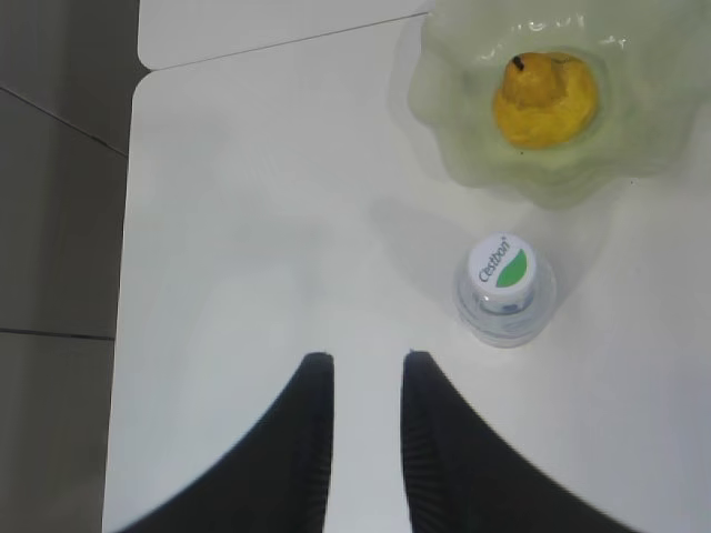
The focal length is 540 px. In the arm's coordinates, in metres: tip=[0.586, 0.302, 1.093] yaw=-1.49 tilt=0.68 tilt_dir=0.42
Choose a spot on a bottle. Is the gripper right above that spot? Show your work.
Bottle: at (502, 279)
Spot straight below the gripper: (467, 398)
Offset right in the picture ≈ 0.031 m
Offset up in the picture ≈ 0.054 m
Picture right, in the arm's axes = (cos(yaw), sin(yaw)) = (cos(-1.49), sin(-1.49)) = (0.081, -0.997)
Picture up, in the arm's axes = (-sin(yaw), cos(yaw)) = (0.997, 0.081)
Move = offset right * picture right + offset up * picture up = 0.031 * (0.081, -0.997) + 0.054 * (0.997, 0.081) = (0.056, -0.027) m
Goal = tip + move = (0.586, 0.302) + (0.056, -0.027) = (0.642, 0.275) m
Distance to move = sqrt(0.056^2 + (-0.027)^2) = 0.062 m
Lined up (within 0.02 m)? 0.062 >= 0.02, so no
